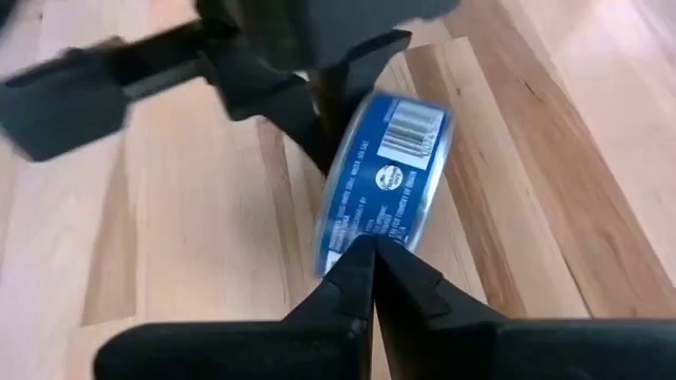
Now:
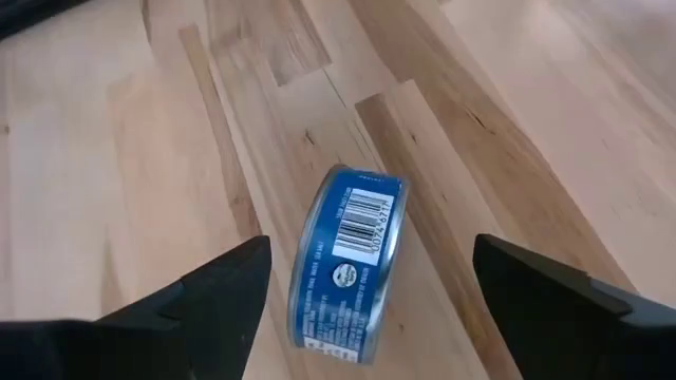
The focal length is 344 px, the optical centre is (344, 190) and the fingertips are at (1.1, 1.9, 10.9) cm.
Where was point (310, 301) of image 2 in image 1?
[345, 205]
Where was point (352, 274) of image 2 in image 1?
[397, 176]
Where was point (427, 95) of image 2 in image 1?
[479, 54]
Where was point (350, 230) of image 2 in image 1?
[398, 134]
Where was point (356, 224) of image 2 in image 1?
[404, 129]
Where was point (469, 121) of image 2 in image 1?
[519, 87]
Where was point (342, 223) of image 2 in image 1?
[390, 126]
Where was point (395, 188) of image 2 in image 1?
[444, 110]
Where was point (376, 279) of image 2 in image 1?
[422, 185]
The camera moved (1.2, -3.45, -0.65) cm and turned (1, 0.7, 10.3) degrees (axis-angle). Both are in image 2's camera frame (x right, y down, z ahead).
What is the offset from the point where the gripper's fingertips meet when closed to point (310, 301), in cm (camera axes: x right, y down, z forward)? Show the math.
In image 1: (345, 205)
Lens distortion: small
With the camera's turn undone = (345, 205) rotated by (-1, -0.7, -10.3) degrees = (344, 211)
Parallax in y = 211 − 301 = -90 px
Pixels from centre = 211 − 190 = 21 px
Depth = (focal length × move down − pixels from centre × move ahead) / parallax = (344 × (-3.45) − 21 × (-0.65)) / (-90) = (-1186.8 − (-13.65)) / (-90) = -1173.15 / (-90) = 13.0 cm
Right of the camera = (x − centre x) × depth / focal length = (310 − 344) × 13.0 / 344 = -1.3 cm
Down from the camera = (y − centre y) × depth / focal length = (301 − 190) × 13.0 / 344 = 4.2 cm
From the fingertips = (right, down, depth) − fingertips = (-1.3, 4.2, 13.0) − (1.1, 1.9, 10.9) = (-2.4, 2.3, 2.1) cm
Between the fingers? no
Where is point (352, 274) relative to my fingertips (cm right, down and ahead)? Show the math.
In image 1: (397, 176)
Lens distortion: small
With the camera's turn undone = (397, 176) rotated by (-1, -0.7, -10.3) degrees = (390, 173)
Parallax in y = 173 − 274 = -101 px
Pixels from centre = 173 − 190 = -17 px
Depth = (focal length × move down − pixels from centre × move ahead) / parallax = (344 × (-3.45) − (-17) × (-0.65)) / (-101) = (-1186.8 − 11.05) / (-101) = -1197.85 / (-101) = 11.9 cm
Right of the camera = (x − centre x) × depth / focal length = (352 − 344) × 11.9 / 344 = 0.3 cm
Down from the camera = (y − centre y) × depth / focal length = (274 − 190) × 11.9 / 344 = 2.9 cm
From the fingertips = (right, down, depth) − fingertips = (0.3, 2.9, 11.9) − (1.1, 1.9, 10.9) = (-0.8, 1.0, 1.0) cm
Between the fingers? maybe
